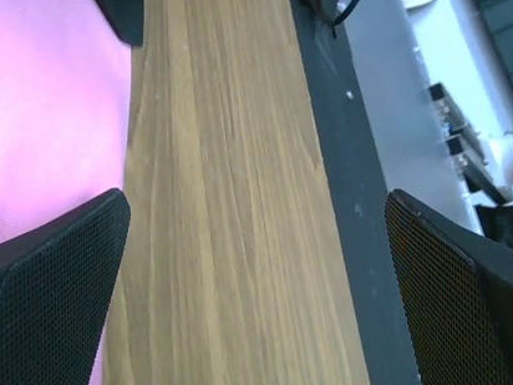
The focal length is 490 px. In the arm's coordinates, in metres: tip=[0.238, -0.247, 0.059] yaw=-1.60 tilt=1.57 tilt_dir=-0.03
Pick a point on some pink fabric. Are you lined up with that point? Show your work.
Pink fabric: at (0, 74)
Going straight down, the gripper lands at: (129, 249)
Error right in the picture ≈ -0.065 m
Error up in the picture ≈ 0.033 m
Picture right, in the arm's axes = (cos(yaw), sin(yaw)) = (cos(-1.60), sin(-1.60)) = (-0.029, -1.000)
Picture up, in the arm's axes = (-sin(yaw), cos(yaw)) = (1.000, -0.029)
Move = error right × picture right + error up × picture up = -0.065 × (-0.029, -1.000) + 0.033 × (1.000, -0.029) = (0.035, 0.064) m
Target = tip + move = (0.238, -0.247) + (0.035, 0.064) = (0.273, -0.183) m
Length of the move = √(0.035² + 0.064²) = 0.073 m
Lined up (within 0.02 m)? 0.073 ≥ 0.02, so no
